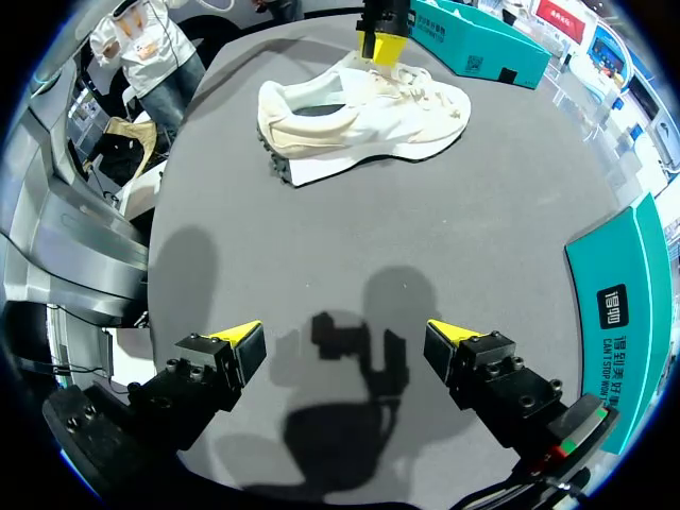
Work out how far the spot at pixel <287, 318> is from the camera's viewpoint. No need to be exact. about 22cm
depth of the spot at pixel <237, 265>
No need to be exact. about 24cm
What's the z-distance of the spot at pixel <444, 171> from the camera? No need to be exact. about 26cm
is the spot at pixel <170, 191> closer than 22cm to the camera no
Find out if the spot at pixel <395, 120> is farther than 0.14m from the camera yes
